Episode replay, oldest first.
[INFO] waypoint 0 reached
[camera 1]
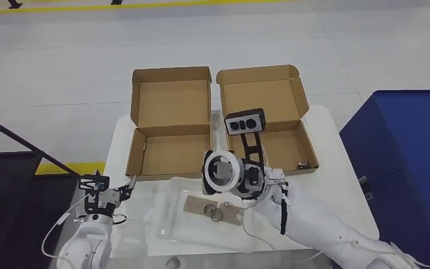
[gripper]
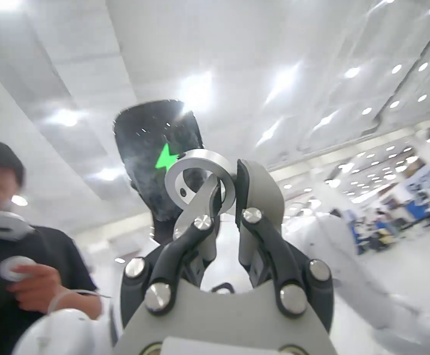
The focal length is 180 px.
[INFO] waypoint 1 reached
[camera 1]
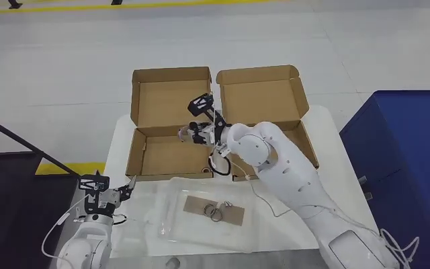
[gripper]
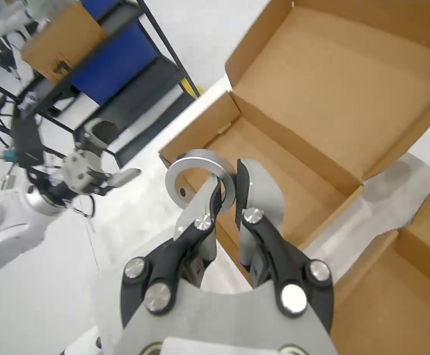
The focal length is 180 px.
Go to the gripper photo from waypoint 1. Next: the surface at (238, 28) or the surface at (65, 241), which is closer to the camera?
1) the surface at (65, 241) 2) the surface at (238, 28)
1

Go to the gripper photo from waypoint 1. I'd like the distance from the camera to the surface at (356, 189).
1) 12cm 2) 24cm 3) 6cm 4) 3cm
2

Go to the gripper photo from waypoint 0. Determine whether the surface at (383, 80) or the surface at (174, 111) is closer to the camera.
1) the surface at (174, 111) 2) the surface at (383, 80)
1

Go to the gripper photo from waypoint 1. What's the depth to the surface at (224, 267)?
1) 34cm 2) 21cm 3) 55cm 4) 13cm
1

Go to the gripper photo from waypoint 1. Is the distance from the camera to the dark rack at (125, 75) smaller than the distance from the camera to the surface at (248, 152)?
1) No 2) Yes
1

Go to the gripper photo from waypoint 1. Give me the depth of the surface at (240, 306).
6cm.

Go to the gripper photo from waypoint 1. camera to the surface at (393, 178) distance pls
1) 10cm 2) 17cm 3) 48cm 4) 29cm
4

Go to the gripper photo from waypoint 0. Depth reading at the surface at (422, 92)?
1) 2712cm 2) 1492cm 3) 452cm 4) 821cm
3

